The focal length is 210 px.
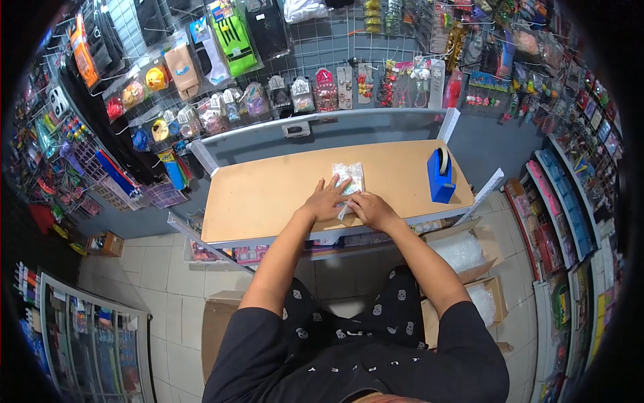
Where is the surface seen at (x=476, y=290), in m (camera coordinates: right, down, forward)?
(0.744, 0.392, 0.674)

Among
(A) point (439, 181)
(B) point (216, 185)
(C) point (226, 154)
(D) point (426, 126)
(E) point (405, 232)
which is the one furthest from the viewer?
(C) point (226, 154)

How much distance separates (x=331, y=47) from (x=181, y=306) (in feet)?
5.76

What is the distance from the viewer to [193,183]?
1.01m

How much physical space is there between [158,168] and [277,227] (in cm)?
77.9

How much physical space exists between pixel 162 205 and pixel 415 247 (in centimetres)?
137.2

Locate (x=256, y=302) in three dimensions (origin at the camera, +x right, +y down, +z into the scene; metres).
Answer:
(-0.106, 0.176, 0.333)

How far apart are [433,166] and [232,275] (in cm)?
132.0

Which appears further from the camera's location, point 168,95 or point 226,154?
point 226,154

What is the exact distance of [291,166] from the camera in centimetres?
67.4

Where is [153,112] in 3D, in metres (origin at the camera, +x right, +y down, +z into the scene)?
(-0.644, -0.370, 0.573)

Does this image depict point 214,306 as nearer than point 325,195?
No

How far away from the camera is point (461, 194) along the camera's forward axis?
541 millimetres

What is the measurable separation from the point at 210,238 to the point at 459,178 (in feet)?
2.70

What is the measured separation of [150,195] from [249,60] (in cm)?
102.9

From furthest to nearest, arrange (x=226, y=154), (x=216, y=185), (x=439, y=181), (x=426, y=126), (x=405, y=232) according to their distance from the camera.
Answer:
(x=226, y=154)
(x=426, y=126)
(x=216, y=185)
(x=439, y=181)
(x=405, y=232)

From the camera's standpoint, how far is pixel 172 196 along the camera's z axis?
104.5cm

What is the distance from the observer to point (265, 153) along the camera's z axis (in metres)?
0.90

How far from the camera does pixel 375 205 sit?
0.48 metres

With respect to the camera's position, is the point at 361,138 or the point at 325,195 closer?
the point at 325,195

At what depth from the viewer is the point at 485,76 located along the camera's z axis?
48.6cm

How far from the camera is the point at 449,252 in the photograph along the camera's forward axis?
2.213 ft

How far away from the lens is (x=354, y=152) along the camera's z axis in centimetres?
66.6
